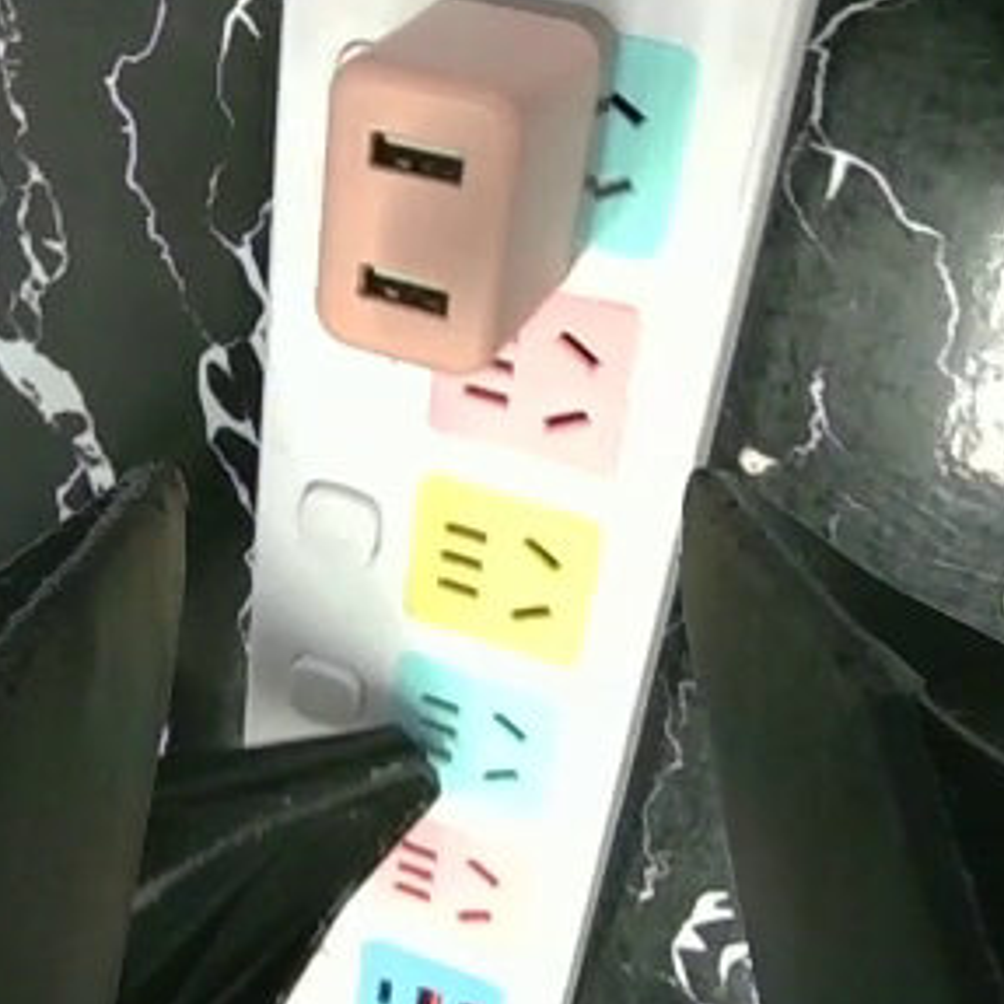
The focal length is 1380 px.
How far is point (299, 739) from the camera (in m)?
0.258
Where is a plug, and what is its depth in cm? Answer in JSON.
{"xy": [467, 113], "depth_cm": 16.0}
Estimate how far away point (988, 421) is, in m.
0.235
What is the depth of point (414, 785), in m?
0.261
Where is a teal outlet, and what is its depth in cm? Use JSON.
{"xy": [652, 78], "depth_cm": 19.8}
